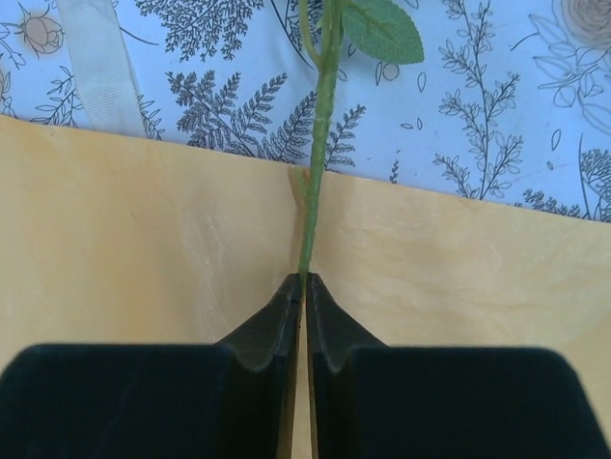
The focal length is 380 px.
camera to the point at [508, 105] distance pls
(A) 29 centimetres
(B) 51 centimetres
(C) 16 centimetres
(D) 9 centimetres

(C) 16 centimetres

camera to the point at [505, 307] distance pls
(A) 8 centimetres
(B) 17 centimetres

(B) 17 centimetres

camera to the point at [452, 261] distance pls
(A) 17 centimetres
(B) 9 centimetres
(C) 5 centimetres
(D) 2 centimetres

(A) 17 centimetres

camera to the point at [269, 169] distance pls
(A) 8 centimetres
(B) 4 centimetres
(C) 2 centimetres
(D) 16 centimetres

(D) 16 centimetres

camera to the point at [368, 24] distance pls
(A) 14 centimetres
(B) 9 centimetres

(A) 14 centimetres

